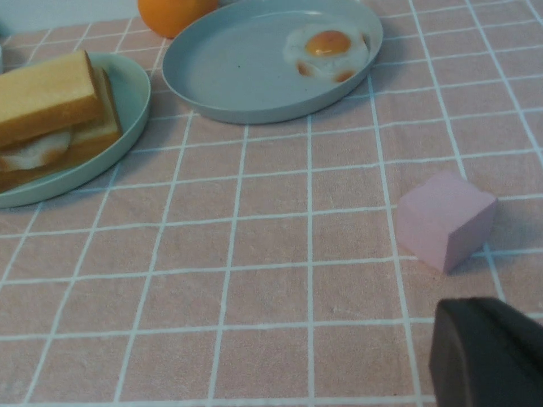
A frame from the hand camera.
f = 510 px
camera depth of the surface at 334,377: 9.5 in
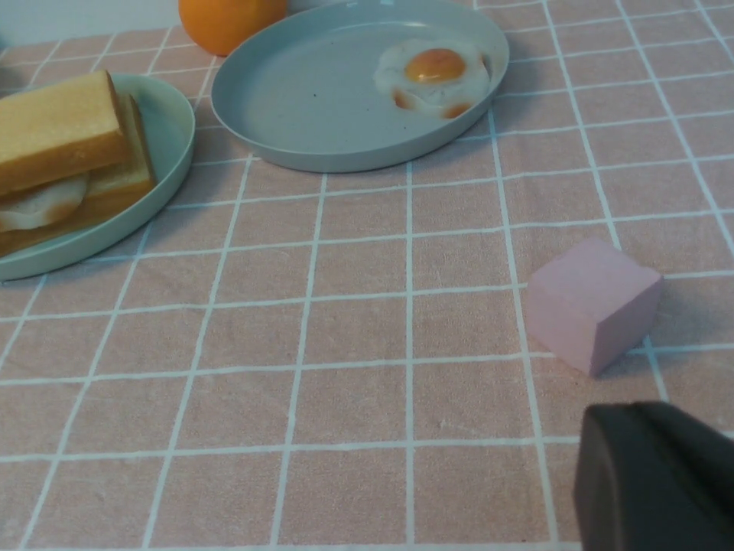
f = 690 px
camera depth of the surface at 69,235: 15.0 in
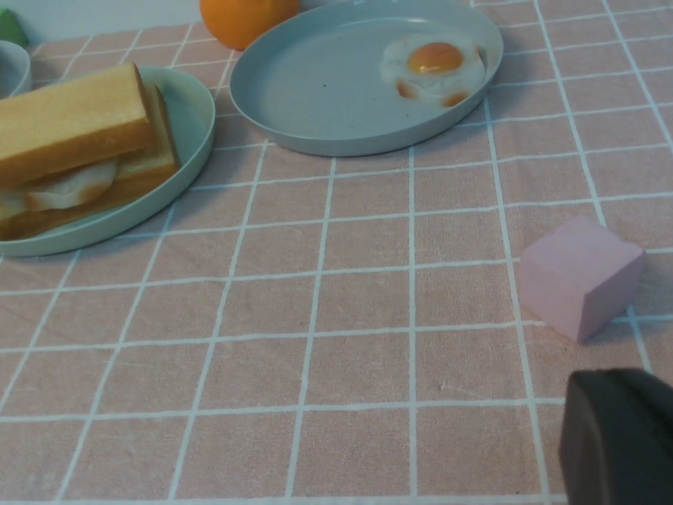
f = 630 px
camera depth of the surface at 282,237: 13.8 in
